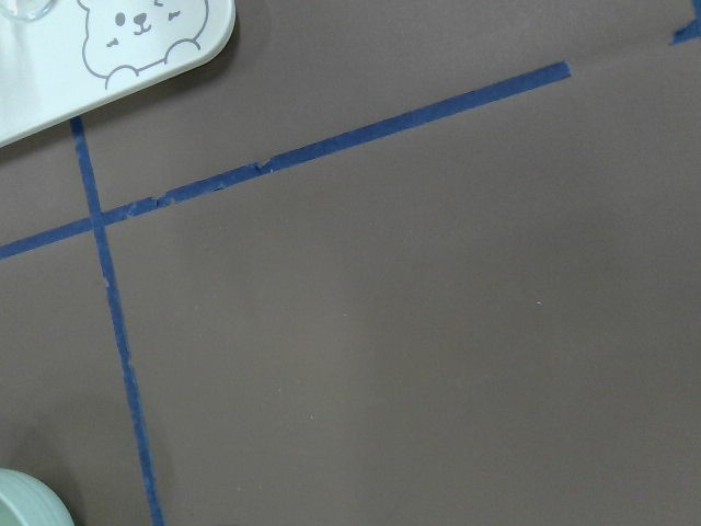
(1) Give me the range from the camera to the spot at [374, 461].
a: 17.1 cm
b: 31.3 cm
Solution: b
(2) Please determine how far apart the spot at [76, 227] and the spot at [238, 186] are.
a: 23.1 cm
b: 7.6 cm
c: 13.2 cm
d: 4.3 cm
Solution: c
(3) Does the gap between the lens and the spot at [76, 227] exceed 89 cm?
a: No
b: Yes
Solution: a
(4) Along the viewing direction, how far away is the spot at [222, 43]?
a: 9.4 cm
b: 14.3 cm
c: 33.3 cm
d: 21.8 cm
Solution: c
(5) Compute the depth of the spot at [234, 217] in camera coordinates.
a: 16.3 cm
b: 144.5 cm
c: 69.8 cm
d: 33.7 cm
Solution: d
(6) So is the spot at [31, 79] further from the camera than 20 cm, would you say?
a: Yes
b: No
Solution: a
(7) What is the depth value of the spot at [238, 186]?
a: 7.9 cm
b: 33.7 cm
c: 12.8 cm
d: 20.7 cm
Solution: b
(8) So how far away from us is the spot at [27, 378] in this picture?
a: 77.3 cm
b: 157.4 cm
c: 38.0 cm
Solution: c
